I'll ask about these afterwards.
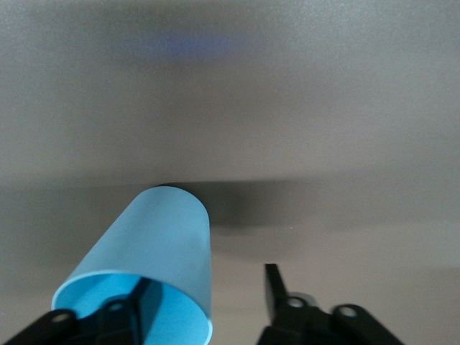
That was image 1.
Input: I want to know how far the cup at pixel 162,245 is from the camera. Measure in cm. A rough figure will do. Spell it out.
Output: fourteen centimetres
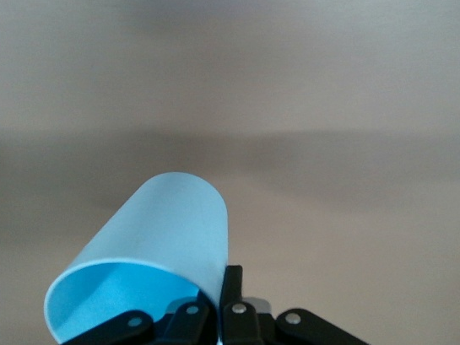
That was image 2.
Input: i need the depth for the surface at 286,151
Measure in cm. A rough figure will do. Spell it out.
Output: twenty-seven centimetres
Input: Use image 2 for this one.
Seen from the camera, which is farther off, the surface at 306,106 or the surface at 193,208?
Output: the surface at 306,106
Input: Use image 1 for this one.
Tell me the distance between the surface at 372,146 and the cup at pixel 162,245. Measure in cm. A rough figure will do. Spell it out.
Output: fourteen centimetres
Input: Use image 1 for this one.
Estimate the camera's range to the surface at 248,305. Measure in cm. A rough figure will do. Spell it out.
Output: twenty-six centimetres
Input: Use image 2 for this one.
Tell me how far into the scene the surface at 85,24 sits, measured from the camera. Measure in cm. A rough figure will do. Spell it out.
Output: twenty-four centimetres
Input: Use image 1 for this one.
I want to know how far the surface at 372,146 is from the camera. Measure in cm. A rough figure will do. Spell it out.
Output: seventeen centimetres
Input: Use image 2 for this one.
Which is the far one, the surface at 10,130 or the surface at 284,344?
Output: the surface at 10,130
